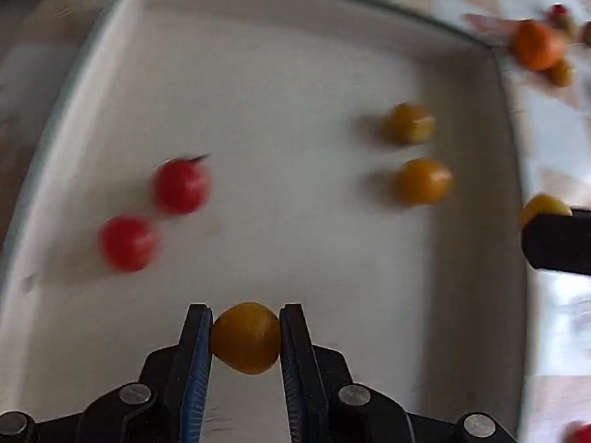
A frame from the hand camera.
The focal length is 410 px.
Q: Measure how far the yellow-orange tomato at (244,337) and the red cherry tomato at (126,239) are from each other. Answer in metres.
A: ~0.062 m
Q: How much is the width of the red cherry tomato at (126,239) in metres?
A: About 0.022 m, judging by the image.
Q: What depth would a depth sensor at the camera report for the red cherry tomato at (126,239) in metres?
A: Roughly 0.147 m.
